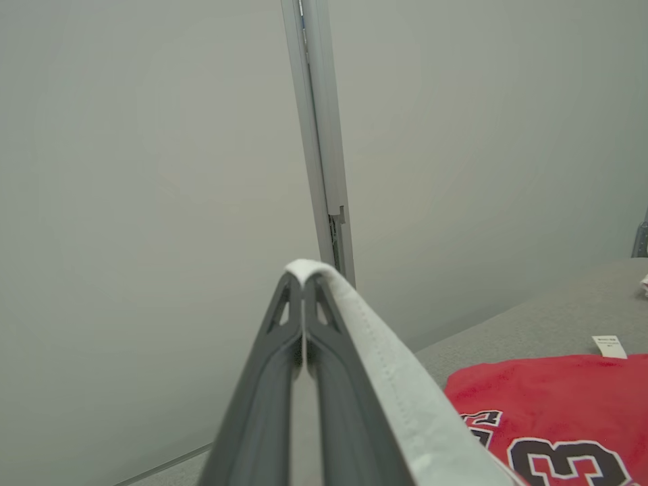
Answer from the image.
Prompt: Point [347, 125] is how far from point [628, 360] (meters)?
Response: 0.486 m

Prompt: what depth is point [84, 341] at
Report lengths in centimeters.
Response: 49.4 cm

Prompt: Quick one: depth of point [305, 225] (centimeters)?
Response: 59.5 cm

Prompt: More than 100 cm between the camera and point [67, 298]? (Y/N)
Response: N

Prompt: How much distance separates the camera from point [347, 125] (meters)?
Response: 0.570 m

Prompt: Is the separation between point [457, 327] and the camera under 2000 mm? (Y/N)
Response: Y

